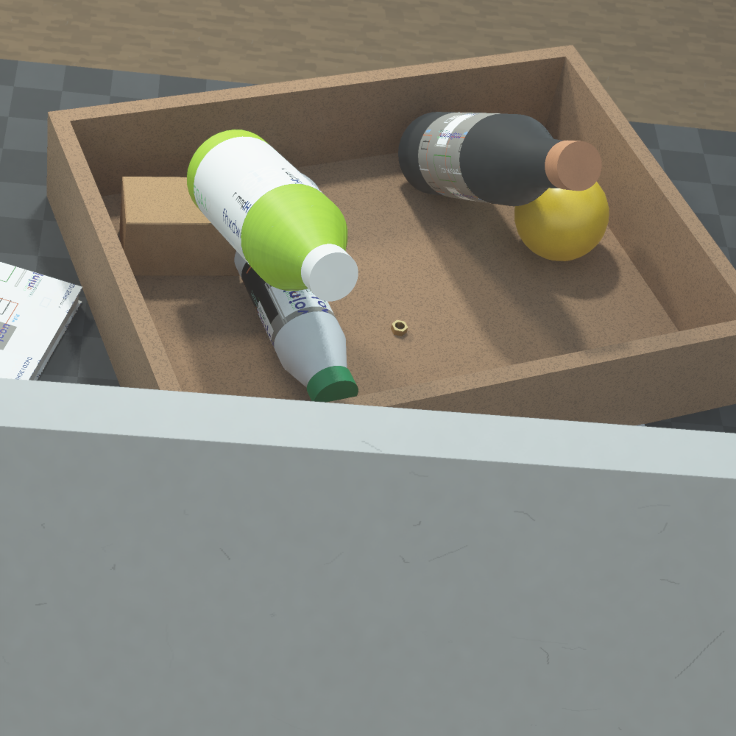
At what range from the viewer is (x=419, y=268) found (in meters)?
1.182

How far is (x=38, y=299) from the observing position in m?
1.092

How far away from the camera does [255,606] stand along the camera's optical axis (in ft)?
1.980

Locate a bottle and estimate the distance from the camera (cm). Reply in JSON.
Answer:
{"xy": [272, 215], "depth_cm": 98.1}

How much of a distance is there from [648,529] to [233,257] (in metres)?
0.603

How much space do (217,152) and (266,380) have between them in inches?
5.86

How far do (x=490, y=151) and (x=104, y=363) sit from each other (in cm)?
28.3

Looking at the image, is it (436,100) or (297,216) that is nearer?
(297,216)

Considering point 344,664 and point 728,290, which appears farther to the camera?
point 728,290

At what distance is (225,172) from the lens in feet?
3.417

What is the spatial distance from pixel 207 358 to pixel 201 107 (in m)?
0.183

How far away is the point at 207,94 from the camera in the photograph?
116.2 centimetres

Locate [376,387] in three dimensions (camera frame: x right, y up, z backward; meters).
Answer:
(0.006, -0.013, -1.099)

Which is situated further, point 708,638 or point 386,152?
point 386,152

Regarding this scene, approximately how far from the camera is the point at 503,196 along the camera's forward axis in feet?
3.587

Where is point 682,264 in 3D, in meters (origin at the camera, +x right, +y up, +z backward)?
(0.216, 0.071, -1.157)

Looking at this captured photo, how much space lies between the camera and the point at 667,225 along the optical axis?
116.6 cm

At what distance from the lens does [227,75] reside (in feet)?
7.535
